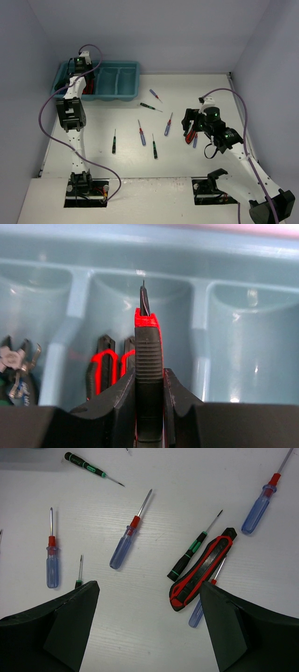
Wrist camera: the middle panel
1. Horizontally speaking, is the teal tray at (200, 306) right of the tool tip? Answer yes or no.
Yes.
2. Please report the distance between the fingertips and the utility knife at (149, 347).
34 millimetres.
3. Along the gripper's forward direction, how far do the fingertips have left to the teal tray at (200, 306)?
72 millimetres.
